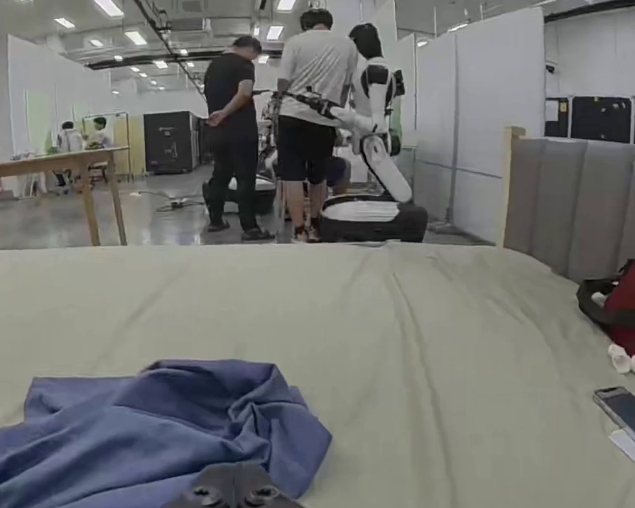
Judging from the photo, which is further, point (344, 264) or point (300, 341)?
point (344, 264)

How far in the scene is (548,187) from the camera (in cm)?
98.3

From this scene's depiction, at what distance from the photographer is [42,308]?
0.627 metres

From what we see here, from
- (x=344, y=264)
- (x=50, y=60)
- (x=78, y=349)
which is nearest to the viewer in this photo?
(x=78, y=349)

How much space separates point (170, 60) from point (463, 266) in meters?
7.883

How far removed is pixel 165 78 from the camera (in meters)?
7.167

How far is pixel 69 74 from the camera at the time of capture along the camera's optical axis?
672.8cm

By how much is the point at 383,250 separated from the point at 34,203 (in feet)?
20.070

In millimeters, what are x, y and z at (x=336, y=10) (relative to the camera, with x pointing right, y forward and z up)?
(425, 5379, 3602)

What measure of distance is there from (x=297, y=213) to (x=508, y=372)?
2317 mm

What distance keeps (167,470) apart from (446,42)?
3.852 metres

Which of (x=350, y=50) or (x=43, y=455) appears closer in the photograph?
(x=43, y=455)

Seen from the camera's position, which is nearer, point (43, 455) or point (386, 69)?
point (43, 455)

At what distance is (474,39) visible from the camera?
2869 millimetres

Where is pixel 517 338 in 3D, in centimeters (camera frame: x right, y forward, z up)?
(33.2, 60.9, -12.8)

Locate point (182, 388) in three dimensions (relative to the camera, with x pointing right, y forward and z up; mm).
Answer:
(-119, 331, -120)

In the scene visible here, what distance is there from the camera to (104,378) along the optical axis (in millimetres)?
411

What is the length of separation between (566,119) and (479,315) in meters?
4.378

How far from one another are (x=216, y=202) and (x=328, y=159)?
100.1 cm

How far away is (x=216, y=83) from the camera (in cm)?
266.3

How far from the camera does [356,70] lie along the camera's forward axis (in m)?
2.503

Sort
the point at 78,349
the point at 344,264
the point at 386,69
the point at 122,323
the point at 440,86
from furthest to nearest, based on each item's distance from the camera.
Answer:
the point at 440,86
the point at 386,69
the point at 344,264
the point at 122,323
the point at 78,349

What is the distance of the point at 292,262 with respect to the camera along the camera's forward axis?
3.159 feet
